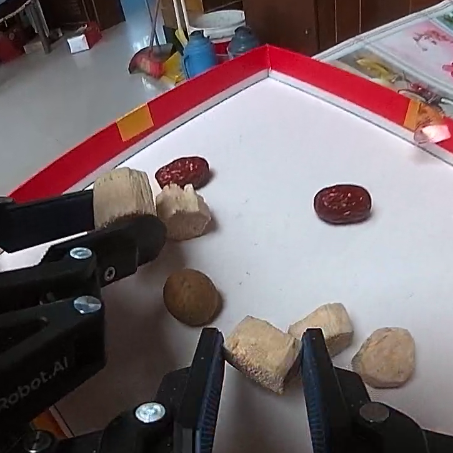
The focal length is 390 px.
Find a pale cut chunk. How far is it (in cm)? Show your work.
Pixel: (260, 351)
Endpoints: (228, 334), (290, 368)
Size in pixels = sqrt((290 - 228)**2 + (368 - 334)**2) = 71 px
Real size ~ 2.2 cm
Depth = focal length * real size / size in pixels = 390 * 2.2 / 71 = 12.1 cm
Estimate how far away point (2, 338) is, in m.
0.067
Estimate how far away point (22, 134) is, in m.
1.862
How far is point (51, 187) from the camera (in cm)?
21.0
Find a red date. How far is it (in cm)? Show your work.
Pixel: (340, 204)
Endpoints: (313, 206), (371, 201)
Size in pixels = sqrt((371 - 313)**2 + (206 - 201)**2) = 58 px
Real size ~ 2.9 cm
Depth = focal length * real size / size in pixels = 390 * 2.9 / 58 = 19.5 cm
